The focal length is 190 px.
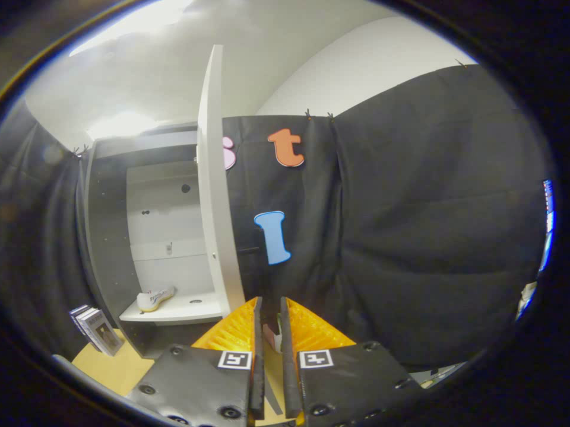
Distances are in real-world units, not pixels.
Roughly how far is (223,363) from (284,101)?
2307mm

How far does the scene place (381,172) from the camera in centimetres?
80.9

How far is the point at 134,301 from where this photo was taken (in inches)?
18.56

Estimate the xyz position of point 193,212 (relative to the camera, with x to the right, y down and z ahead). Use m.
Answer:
(-0.372, -0.010, 0.730)

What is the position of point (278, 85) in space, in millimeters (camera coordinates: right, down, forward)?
(-45, -1863, 1951)

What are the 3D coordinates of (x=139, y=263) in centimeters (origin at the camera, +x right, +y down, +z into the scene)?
(-58.5, 22.5, 60.2)

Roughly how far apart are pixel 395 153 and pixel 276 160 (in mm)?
627

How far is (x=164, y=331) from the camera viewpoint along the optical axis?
526mm

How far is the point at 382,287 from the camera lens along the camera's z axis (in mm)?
780

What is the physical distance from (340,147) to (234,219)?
767 millimetres

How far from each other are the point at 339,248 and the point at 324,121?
3.006 feet

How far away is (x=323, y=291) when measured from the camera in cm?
105.2

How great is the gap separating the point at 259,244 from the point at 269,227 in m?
0.12

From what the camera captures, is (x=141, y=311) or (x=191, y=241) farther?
(x=191, y=241)

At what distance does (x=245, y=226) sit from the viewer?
0.98 metres

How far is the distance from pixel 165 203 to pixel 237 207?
0.39 metres

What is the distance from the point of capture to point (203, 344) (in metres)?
0.07

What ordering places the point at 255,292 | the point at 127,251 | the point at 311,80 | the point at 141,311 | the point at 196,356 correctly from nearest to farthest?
the point at 196,356, the point at 141,311, the point at 127,251, the point at 255,292, the point at 311,80

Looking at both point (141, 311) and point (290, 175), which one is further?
point (290, 175)

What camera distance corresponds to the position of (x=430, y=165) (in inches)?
22.02

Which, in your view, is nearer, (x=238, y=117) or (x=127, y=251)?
(x=127, y=251)

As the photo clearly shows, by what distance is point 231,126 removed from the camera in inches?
40.73

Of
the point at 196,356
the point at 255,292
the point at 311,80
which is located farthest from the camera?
the point at 311,80
